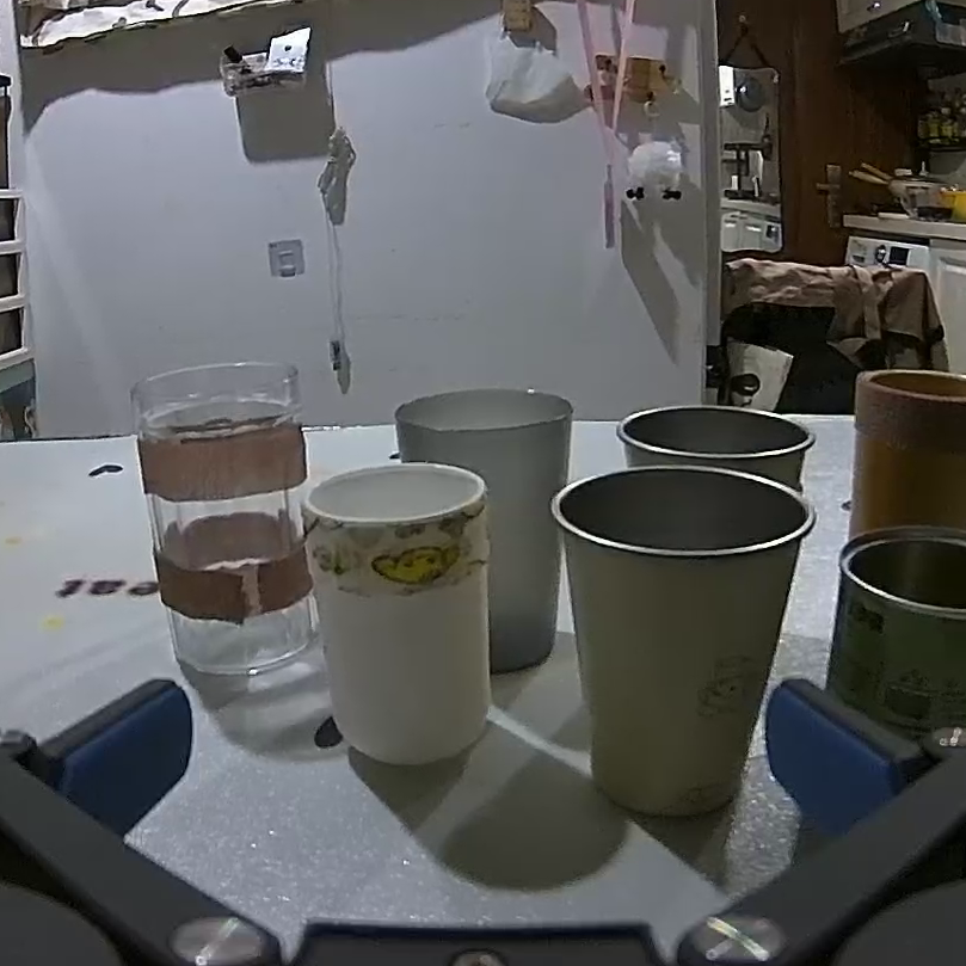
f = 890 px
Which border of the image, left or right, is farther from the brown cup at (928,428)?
Left.
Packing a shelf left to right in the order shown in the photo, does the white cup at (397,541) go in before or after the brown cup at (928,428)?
Before.
